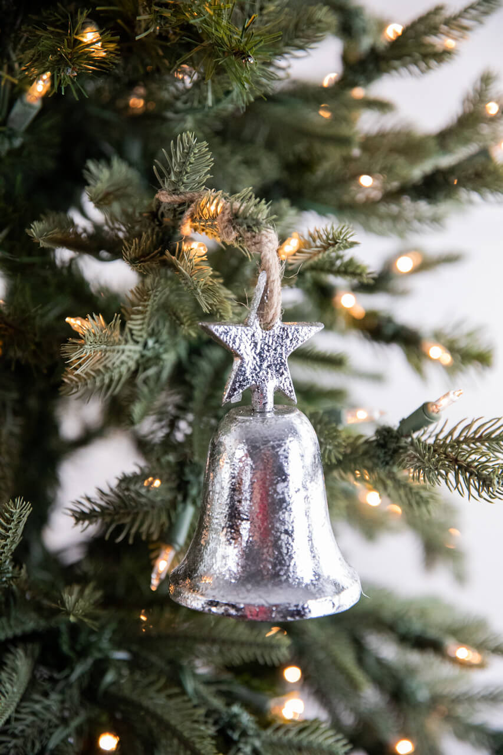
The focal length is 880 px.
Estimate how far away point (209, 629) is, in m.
0.484
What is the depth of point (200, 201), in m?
0.356
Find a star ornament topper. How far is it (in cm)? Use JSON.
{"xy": [260, 354], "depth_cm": 37.9}
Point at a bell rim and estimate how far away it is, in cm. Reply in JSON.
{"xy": [270, 609], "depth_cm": 35.5}
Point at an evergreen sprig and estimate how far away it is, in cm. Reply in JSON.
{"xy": [185, 165], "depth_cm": 34.7}
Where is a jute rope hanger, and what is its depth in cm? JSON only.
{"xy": [252, 245], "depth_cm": 35.3}
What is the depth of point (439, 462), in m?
0.386
